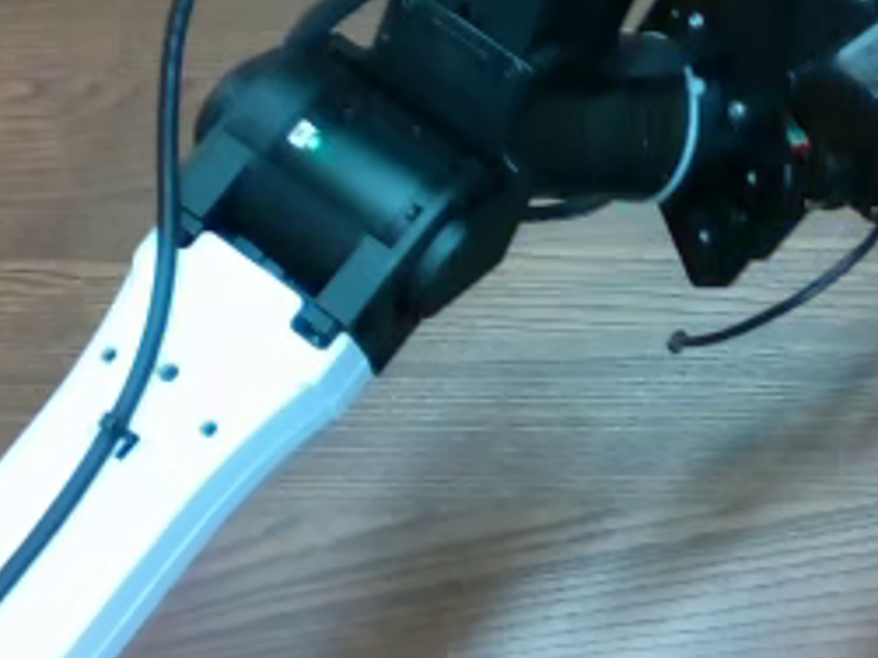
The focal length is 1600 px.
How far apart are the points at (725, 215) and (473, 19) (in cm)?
12.9
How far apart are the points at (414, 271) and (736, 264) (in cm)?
14.5
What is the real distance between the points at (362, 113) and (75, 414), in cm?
11.0
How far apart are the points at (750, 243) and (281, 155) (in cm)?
17.1
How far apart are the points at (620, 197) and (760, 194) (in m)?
0.046
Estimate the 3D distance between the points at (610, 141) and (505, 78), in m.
0.062
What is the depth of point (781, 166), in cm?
50.8
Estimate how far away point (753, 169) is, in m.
0.520
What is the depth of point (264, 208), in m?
0.425
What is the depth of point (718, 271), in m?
0.536
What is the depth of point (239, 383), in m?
0.413
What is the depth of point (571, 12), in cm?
45.7
